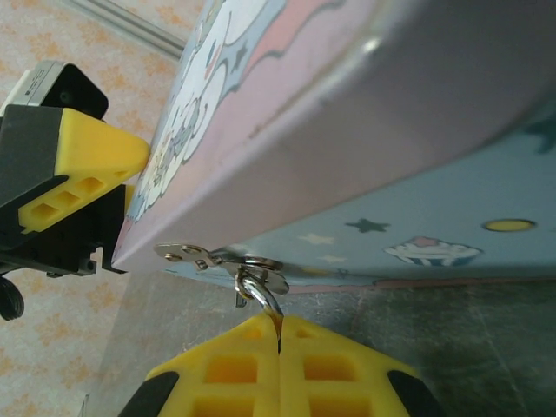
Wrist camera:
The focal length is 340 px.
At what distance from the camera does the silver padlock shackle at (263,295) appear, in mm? About 93 mm from the camera.
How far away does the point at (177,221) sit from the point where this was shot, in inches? I'd estimate 3.0 in.
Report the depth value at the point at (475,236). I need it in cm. Roughly 5.9 cm from the viewpoint.
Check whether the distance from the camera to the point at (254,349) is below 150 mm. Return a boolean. True
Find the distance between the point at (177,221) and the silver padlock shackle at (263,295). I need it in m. I get 0.033 m.
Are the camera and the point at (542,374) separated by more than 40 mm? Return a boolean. True
